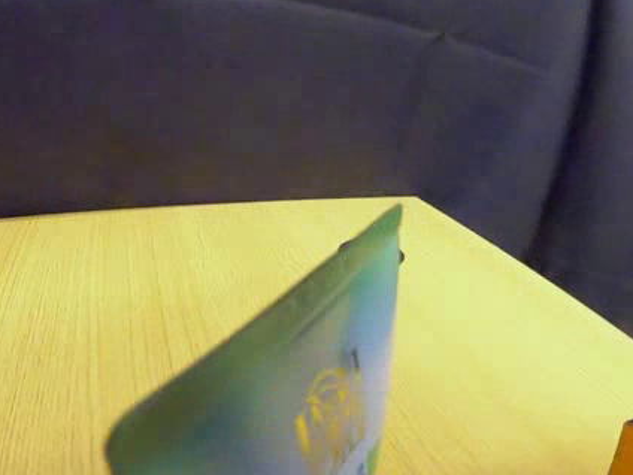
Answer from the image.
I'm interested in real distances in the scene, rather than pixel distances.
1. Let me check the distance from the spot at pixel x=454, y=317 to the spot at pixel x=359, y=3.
That's roughly 12.6 inches.
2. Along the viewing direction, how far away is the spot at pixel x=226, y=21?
Its depth is about 14.0 inches.
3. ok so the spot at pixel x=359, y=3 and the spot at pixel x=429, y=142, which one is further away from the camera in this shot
The spot at pixel x=429, y=142 is the farther one.
